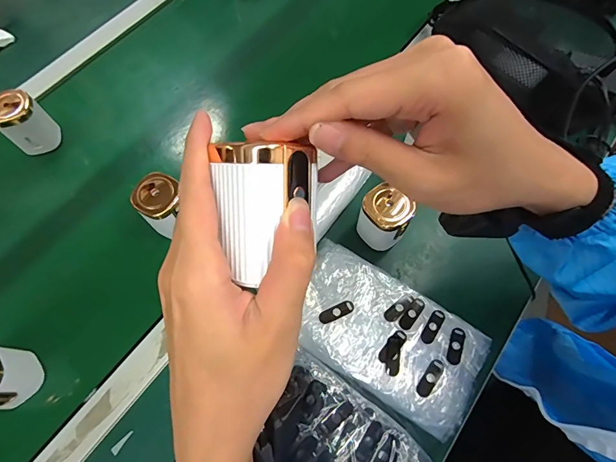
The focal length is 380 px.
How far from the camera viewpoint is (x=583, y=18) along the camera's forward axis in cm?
56.8

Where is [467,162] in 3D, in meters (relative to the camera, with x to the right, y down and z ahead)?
(0.076, -0.033, 0.181)

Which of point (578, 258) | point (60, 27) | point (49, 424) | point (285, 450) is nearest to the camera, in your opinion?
point (578, 258)

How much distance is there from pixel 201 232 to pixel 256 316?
0.049 metres

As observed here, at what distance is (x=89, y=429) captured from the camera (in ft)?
1.333

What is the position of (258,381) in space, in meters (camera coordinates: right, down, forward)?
(-0.024, 0.073, 0.182)

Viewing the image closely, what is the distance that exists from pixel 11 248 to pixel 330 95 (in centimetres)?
66.1

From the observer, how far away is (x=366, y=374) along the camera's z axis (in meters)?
0.397

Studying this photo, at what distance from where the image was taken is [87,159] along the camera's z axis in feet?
2.148

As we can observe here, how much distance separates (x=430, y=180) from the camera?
0.618 ft

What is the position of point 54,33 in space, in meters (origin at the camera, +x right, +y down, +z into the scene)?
(-0.473, -0.370, 0.703)

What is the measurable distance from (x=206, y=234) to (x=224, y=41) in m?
0.752

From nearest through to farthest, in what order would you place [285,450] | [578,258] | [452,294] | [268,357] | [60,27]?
[268,357]
[578,258]
[285,450]
[452,294]
[60,27]

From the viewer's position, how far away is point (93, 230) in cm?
66.7

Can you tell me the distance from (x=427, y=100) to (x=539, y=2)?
626mm

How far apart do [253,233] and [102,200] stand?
59.4cm

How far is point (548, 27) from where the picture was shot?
61.3cm

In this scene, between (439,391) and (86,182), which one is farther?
(86,182)

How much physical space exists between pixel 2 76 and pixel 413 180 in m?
0.759

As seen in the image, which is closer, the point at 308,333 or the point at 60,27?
the point at 308,333

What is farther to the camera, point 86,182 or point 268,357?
point 86,182

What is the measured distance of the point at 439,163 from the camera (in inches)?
7.34

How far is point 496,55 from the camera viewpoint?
1.823 feet
